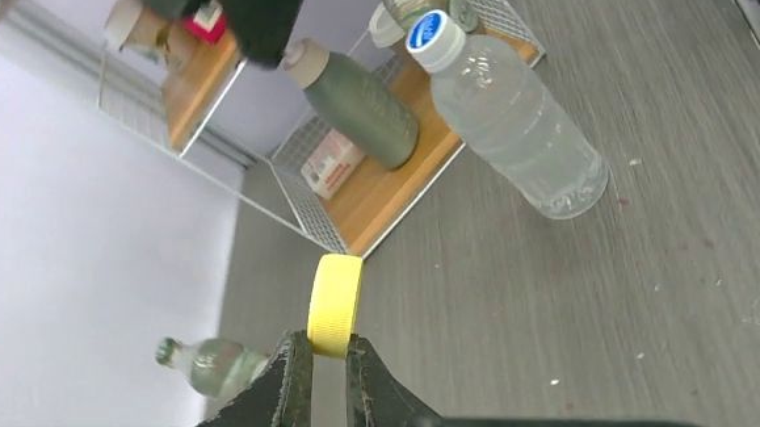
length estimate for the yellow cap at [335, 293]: 3cm.
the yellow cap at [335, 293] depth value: 14cm.
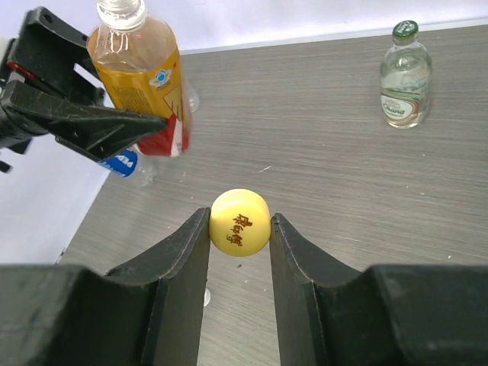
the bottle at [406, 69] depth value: 38cm.
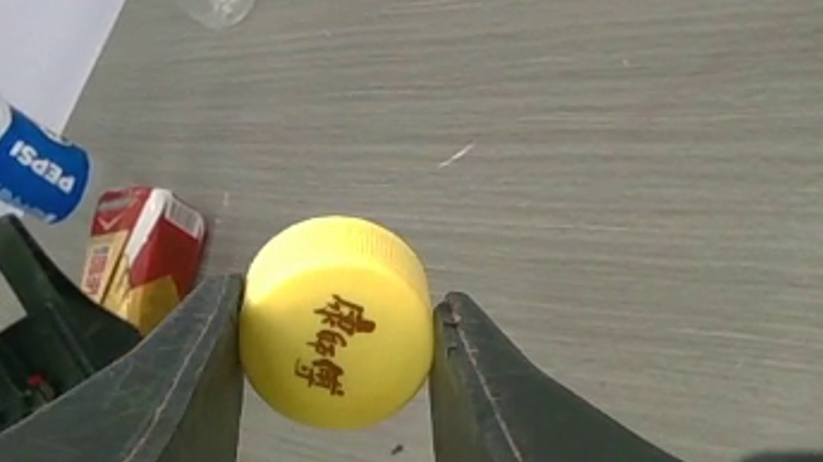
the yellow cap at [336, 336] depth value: 13cm.
